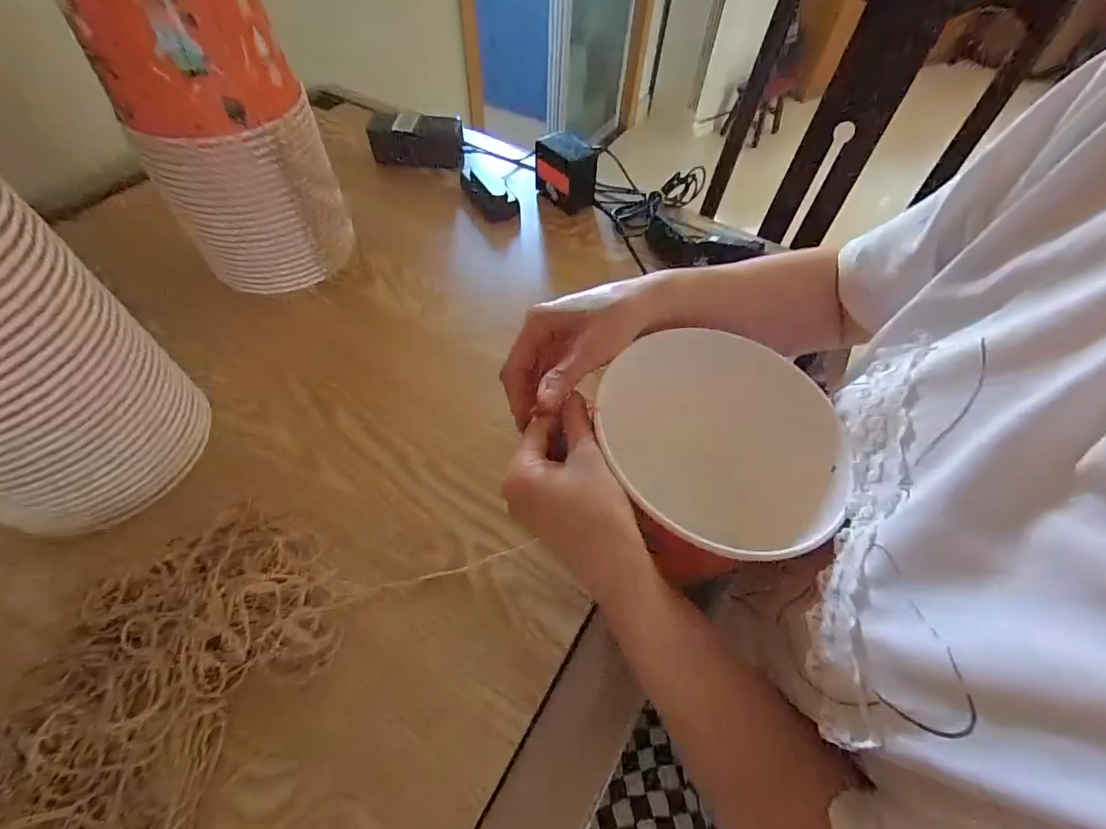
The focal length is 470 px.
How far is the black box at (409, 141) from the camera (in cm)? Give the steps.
Edge pixels: (367, 135), (463, 142)
Physical span ~ 13.8 cm
Span in pixels = sqrt((463 - 367)**2 + (142 - 135)**2) = 96 px
Depth = focal length * physical span / span in pixels = 470 * 13.8 / 96 = 67.6 cm
